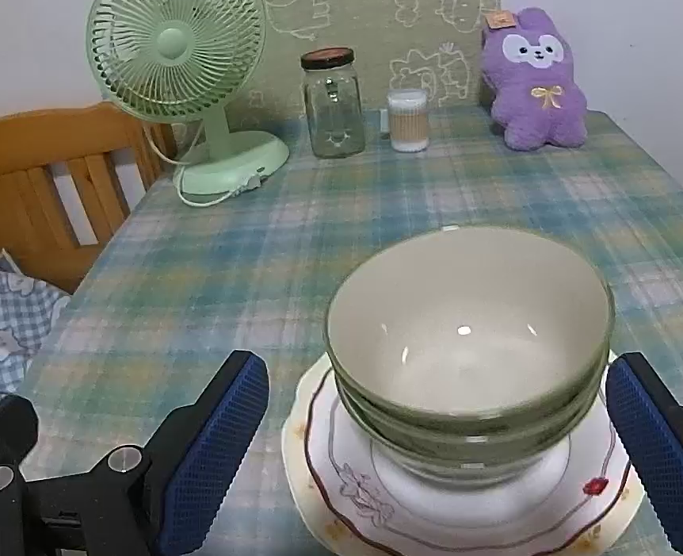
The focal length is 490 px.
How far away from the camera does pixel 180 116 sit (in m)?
0.549

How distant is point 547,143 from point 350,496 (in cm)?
55.5

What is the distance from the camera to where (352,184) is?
0.590m

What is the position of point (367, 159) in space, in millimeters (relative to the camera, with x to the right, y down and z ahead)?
(33, -158, 642)

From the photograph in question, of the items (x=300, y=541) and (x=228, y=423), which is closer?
(x=228, y=423)

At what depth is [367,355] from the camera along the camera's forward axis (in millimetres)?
222

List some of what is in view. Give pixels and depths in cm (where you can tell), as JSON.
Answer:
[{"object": "cotton-swab tub", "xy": [407, 119], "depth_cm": 61.4}, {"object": "purple plush", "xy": [538, 79], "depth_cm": 56.9}, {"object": "green desk fan", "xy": [177, 55], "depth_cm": 47.5}, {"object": "plaid table", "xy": [249, 270], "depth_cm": 47.7}, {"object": "glass jar", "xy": [332, 107]}]

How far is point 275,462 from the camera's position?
0.303m

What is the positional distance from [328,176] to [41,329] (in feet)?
2.201

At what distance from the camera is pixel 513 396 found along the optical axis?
212mm

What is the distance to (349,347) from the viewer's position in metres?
0.213

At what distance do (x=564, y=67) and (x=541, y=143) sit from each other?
0.383ft

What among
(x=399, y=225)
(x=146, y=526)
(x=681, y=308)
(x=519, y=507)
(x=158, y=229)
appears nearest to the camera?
(x=146, y=526)

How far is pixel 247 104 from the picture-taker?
75.4 cm

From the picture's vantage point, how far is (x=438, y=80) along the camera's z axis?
2.321 ft

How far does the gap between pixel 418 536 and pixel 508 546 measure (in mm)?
42

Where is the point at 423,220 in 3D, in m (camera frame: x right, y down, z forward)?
(0.085, -0.060, 0.503)

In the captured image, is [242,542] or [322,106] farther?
[322,106]
